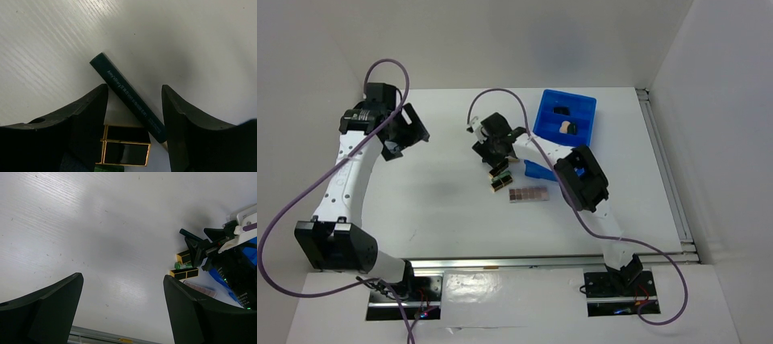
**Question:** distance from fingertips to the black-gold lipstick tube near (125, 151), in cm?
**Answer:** 5.0 cm

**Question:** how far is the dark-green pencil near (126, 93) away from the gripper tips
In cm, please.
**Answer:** 0.9 cm

